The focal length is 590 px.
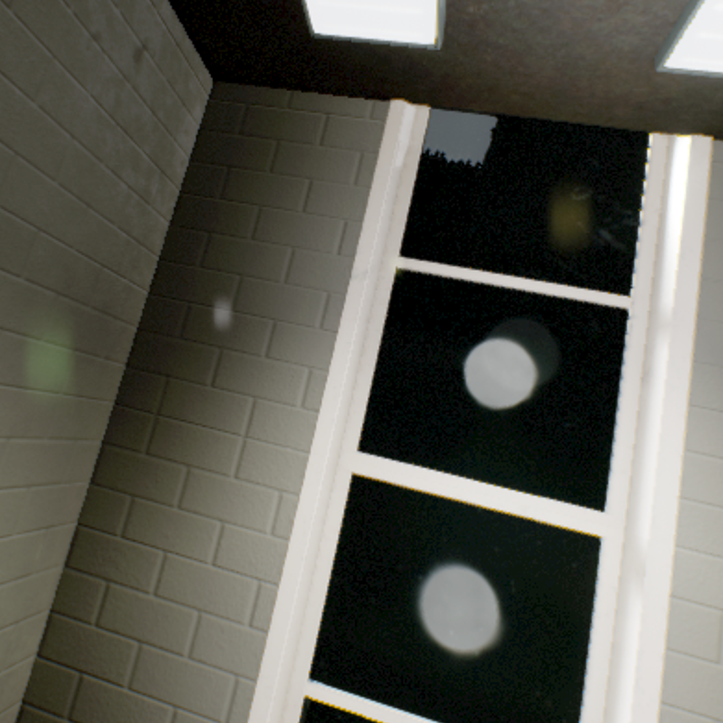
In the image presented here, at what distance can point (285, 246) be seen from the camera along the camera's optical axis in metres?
2.56

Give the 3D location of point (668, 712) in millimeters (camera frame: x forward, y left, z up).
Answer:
(2211, -1005, -1138)

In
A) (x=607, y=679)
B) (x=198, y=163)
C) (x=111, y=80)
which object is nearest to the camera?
(x=111, y=80)

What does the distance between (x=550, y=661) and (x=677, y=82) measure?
219cm

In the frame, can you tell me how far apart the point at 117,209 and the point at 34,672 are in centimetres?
184

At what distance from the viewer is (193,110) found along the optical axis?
8.47ft

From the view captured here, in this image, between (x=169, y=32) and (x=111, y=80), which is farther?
(x=169, y=32)

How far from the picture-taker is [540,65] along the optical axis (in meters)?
2.17

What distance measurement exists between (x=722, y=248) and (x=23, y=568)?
9.55 feet

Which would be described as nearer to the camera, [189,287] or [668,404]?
[668,404]

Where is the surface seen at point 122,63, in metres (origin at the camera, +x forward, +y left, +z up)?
(1.99, 0.88, 1.10)

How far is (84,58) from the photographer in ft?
5.86

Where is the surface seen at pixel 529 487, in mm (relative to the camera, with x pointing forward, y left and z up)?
(2519, -665, -481)

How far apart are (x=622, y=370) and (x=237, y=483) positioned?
164 centimetres

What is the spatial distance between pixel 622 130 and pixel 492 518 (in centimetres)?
182

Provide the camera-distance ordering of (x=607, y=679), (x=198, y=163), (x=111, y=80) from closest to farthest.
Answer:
1. (x=111, y=80)
2. (x=607, y=679)
3. (x=198, y=163)

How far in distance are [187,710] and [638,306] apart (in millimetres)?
2373

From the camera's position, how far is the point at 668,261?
2.44 meters

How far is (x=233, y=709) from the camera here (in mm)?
2334

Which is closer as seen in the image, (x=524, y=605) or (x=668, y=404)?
(x=668, y=404)

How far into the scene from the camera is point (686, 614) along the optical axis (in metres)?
2.24

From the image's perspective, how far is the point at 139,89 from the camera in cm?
213

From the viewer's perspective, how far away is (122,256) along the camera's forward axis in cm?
231
